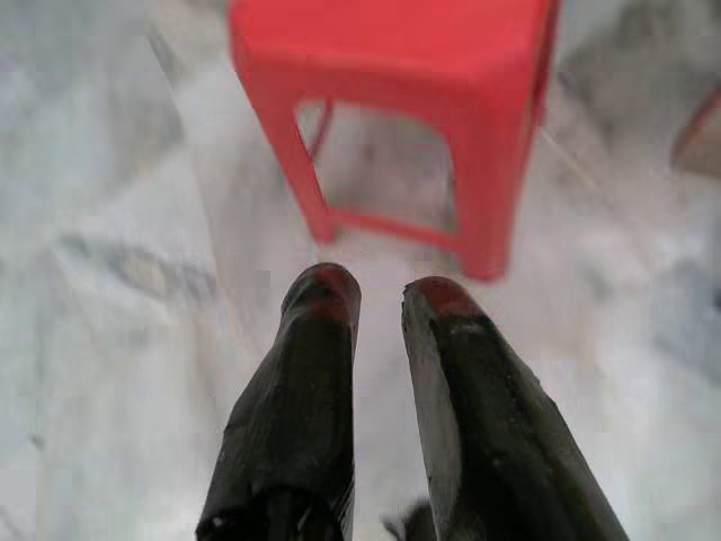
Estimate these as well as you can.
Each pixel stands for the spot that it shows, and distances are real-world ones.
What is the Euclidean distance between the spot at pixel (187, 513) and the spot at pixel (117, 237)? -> approx 0.535 meters
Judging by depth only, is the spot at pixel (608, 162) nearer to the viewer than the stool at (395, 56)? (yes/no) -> No
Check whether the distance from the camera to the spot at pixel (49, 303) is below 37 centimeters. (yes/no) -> No
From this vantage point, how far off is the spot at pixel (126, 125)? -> I'd estimate 0.986 meters.
